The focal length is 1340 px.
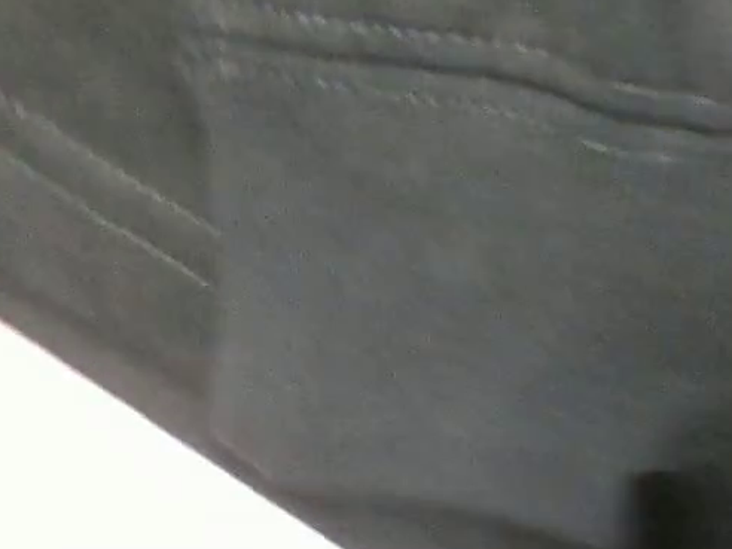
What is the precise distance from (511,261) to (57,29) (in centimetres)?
6.2

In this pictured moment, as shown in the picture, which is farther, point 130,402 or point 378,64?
point 130,402

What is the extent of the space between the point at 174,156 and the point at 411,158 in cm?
3.0

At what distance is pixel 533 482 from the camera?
17.2 centimetres

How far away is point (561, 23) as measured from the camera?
0.151 metres

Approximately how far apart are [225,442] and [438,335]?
3.6cm

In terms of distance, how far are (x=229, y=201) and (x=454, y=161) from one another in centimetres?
3.0

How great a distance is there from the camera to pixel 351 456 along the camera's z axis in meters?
0.177

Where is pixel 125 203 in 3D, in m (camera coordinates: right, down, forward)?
(-0.031, -0.009, 0.174)

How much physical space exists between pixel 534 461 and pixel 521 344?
1.6cm

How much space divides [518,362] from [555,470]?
1.6 cm

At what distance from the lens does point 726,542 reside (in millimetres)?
167

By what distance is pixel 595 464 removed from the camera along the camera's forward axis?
0.553 feet

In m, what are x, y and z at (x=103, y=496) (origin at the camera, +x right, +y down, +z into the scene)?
(-0.037, 0.032, 0.195)

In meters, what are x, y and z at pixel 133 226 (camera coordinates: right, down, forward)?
(-0.030, -0.006, 0.175)

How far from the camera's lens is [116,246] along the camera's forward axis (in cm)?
17.6

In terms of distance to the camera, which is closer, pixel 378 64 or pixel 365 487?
pixel 378 64

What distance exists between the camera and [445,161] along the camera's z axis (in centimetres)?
16.1

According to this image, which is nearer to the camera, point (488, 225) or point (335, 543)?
point (488, 225)

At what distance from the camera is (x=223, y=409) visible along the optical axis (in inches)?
7.14

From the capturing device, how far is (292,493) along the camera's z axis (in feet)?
0.603
